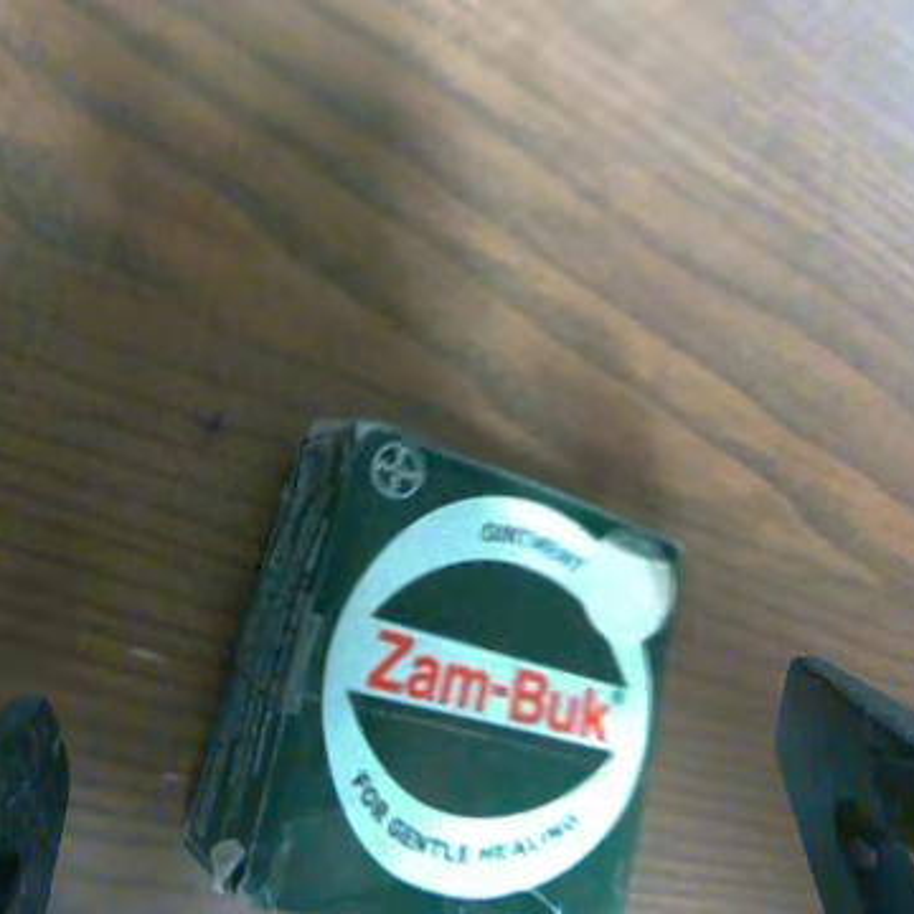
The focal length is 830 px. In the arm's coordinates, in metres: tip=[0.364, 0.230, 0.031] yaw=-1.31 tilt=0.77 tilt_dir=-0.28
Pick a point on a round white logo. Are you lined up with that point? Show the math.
Round white logo: pixel (465, 854)
Spot straight below the gripper: (353, 744)
Gap right in the picture ≈ 0.018 m
Gap up in the picture ≈ -0.015 m
Picture right, in the arm's axes = (cos(yaw), sin(yaw)) = (cos(-1.31), sin(-1.31)) = (0.258, -0.966)
Picture up, in the arm's axes = (-sin(yaw), cos(yaw)) = (0.966, 0.258)
Move = gap right × picture right + gap up × picture up = 0.018 × (0.258, -0.966) + (-0.015) × (0.966, 0.258) = (-0.010, -0.021) m
Goal = tip + move = (0.364, 0.230) + (-0.010, -0.021) = (0.354, 0.209) m
Length of the move = √((-0.010)² + (-0.021)²) = 0.023 m
Lined up (within 0.02 m)? 0.023 ≥ 0.02, so no
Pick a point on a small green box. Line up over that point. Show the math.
Small green box: pixel (420, 785)
Spot straight below the gripper: (353, 744)
Gap right in the picture ≈ 0.010 m
Gap up in the picture ≈ -0.006 m
Picture right, in the arm's axes = (cos(yaw), sin(yaw)) = (cos(-1.31), sin(-1.31)) = (0.258, -0.966)
Picture up, in the arm's axes = (-sin(yaw), cos(yaw)) = (0.966, 0.258)
Move = gap right × picture right + gap up × picture up = 0.010 × (0.258, -0.966) + (-0.006) × (0.966, 0.258) = (-0.003, -0.011) m
Goal = tip + move = (0.364, 0.230) + (-0.003, -0.011) = (0.361, 0.219) m
Length of the move = √((-0.003)² + (-0.011)²) = 0.011 m
Lined up before the move (within 0.02 m)? 0.011 < 0.02, so yes
